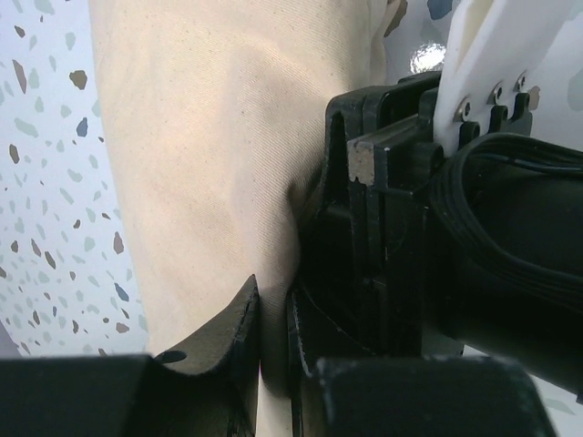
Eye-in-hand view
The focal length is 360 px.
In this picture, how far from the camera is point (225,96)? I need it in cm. approx. 14.5 cm
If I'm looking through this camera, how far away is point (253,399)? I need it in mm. approx. 100 mm
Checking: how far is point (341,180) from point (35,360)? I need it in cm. approx. 8.9 cm
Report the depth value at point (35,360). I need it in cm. approx. 3.3 cm
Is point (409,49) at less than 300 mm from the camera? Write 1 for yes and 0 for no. 1
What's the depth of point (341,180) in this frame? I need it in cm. approx. 11.0 cm
